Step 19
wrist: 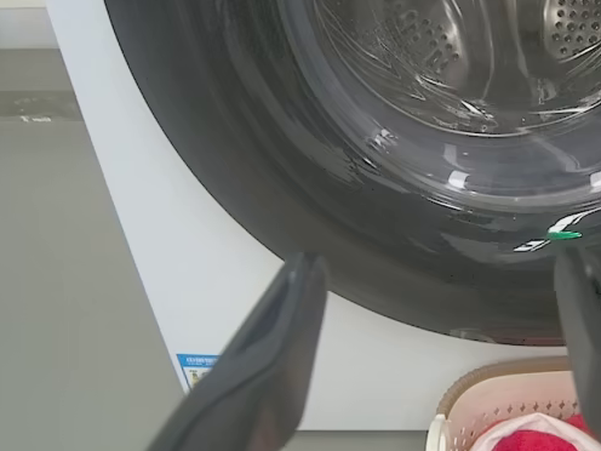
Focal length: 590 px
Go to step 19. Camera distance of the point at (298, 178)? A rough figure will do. roughly 17 inches
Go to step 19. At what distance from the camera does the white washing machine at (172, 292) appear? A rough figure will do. roughly 22 inches
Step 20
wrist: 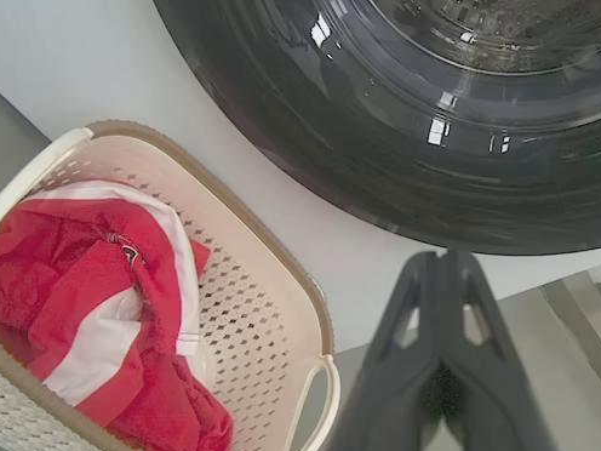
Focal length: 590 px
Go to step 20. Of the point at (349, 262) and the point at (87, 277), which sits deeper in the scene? the point at (349, 262)
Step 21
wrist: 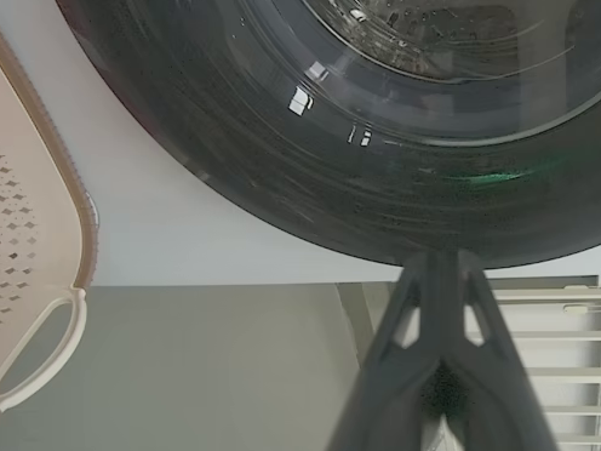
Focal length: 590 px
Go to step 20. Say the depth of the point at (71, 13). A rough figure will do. roughly 20 inches
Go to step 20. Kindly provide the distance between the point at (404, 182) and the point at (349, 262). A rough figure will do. roughly 6 inches
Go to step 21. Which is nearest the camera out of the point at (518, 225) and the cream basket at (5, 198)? the point at (518, 225)
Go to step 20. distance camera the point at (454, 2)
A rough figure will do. roughly 18 inches
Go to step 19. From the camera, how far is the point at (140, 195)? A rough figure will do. roughly 20 inches
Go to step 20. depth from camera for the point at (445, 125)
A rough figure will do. roughly 18 inches
